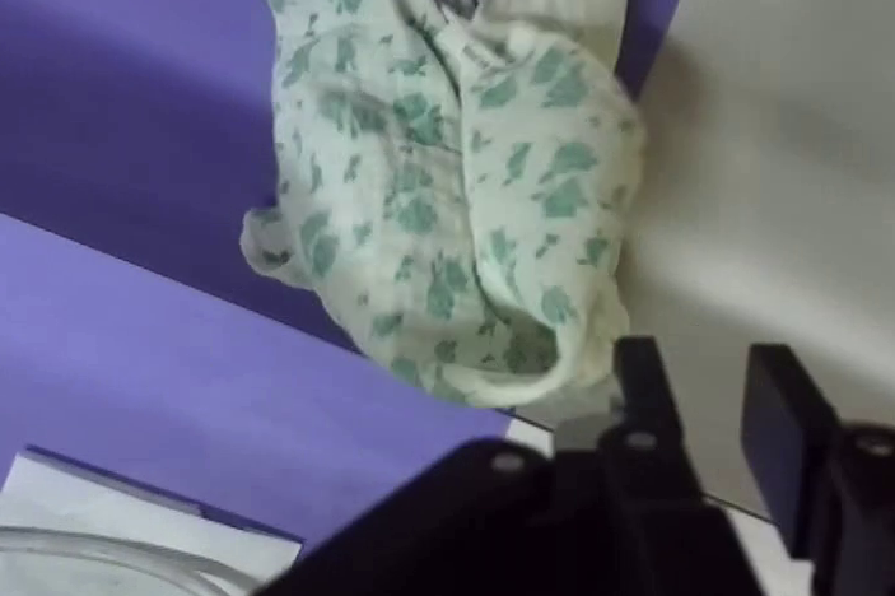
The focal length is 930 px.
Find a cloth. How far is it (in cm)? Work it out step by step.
Pixel: (460, 127)
Endpoints: (276, 136), (640, 157)
Size in the image = sqrt((640 - 276)**2 + (157 - 136)**2) = 365 px
Physical size ~ 13.4 cm
Distance from the camera = focal length * physical size / size in the image = 930 * 13.4 / 365 = 34.1 cm
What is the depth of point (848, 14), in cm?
39.3
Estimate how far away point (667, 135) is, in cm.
39.8
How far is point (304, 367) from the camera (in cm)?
40.6
